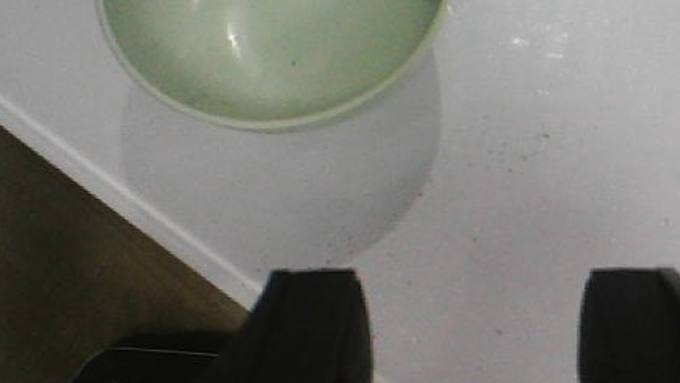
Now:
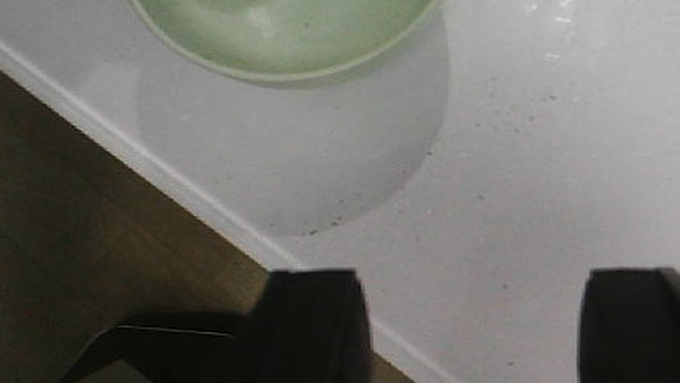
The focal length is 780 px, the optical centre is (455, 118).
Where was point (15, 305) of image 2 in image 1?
[8, 326]
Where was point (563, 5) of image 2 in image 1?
[555, 40]
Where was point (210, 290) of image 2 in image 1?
[205, 308]
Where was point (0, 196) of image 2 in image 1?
out of view
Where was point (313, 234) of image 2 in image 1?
hidden
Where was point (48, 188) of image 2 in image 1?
[41, 207]
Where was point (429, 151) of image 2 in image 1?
[420, 193]
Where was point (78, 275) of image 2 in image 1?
[72, 295]
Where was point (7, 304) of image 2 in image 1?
[0, 325]
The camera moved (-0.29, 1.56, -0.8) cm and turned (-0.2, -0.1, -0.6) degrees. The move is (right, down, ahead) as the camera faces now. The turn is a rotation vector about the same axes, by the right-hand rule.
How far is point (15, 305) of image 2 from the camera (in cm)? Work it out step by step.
Match in image 1: (8, 326)
Lens distortion: small
With the camera's turn undone = (8, 326) rotated by (0.2, 0.1, 0.6) degrees = (8, 318)
Parallax in y = 318 - 305 = 13 px
Pixels from centre = 318 - 118 = 200 px
Depth = (focal length × move down - pixels from centre × move ahead) / parallax = (780 × 1.56 - 200 × (-0.8)) / 13 = (1216.8 - (-160)) / 13 = 1376.8 / 13 = 105.9 cm
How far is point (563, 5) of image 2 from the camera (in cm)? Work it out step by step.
Match in image 1: (555, 40)
Lens distortion: small
With the camera's turn undone = (555, 40) rotated by (0.2, 0.1, 0.6) degrees = (557, 38)
Parallax in y = 38 - 5 = 33 px
Pixels from centre = 38 - 118 = -80 px
Depth = (focal length × move down - pixels from centre × move ahead) / parallax = (780 × 1.56 - (-80) × (-0.8)) / 33 = (1216.8 - 64) / 33 = 1152.8 / 33 = 34.9 cm
